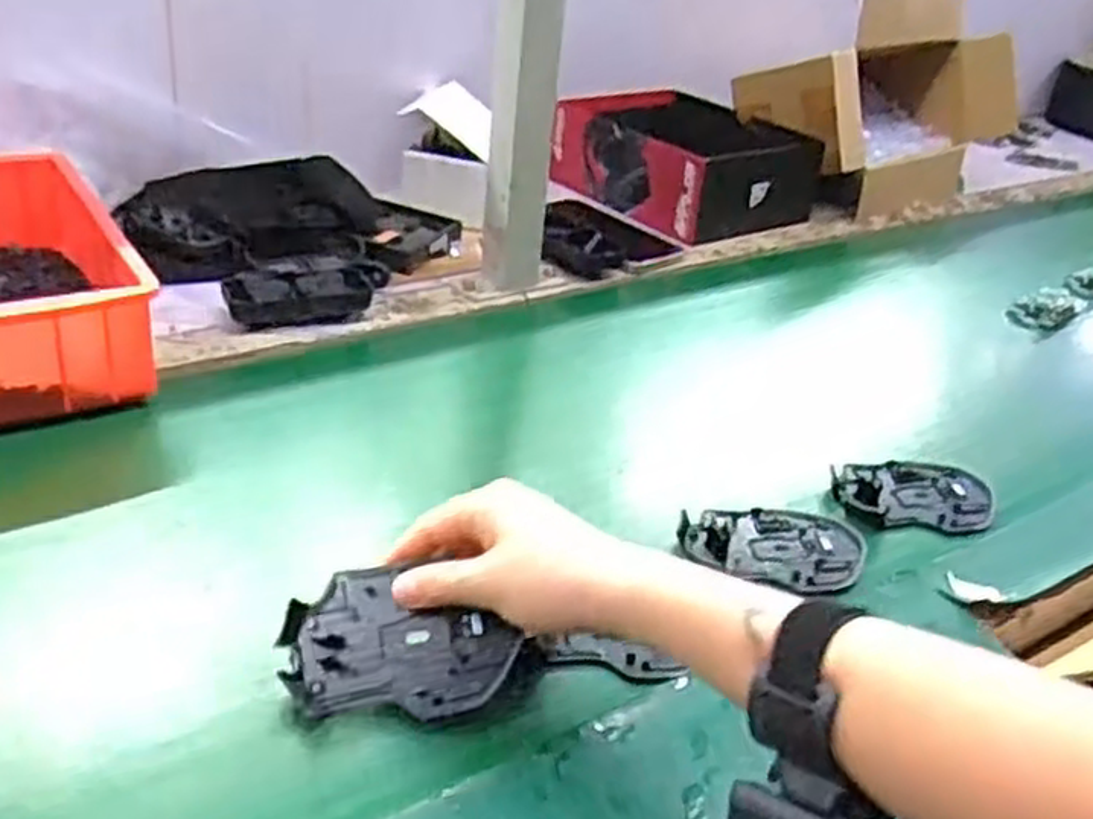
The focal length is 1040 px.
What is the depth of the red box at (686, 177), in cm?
112.8
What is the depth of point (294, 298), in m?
0.811
